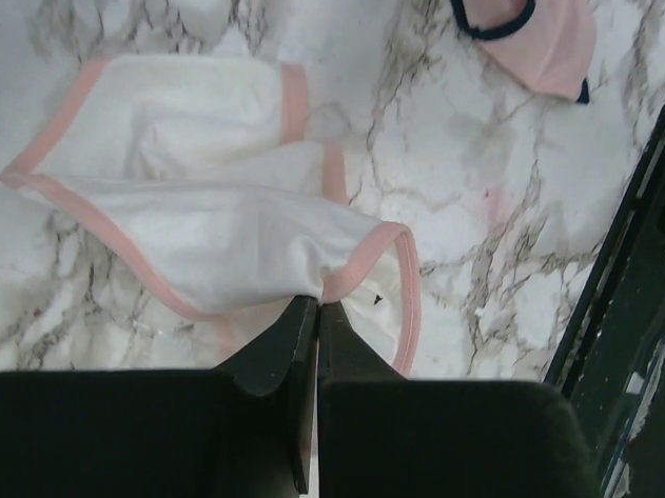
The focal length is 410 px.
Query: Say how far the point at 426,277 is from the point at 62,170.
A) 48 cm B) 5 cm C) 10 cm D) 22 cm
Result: D)
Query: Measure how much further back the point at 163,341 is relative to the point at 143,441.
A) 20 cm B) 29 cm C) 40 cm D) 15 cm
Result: A)
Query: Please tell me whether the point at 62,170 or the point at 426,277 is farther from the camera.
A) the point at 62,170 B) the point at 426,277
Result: B)
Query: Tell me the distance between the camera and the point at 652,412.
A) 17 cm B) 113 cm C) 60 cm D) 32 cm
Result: D)
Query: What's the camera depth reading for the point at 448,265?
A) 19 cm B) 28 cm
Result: B)
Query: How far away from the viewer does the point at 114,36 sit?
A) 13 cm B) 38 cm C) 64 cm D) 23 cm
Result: D)
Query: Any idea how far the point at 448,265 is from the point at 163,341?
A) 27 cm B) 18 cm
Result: B)
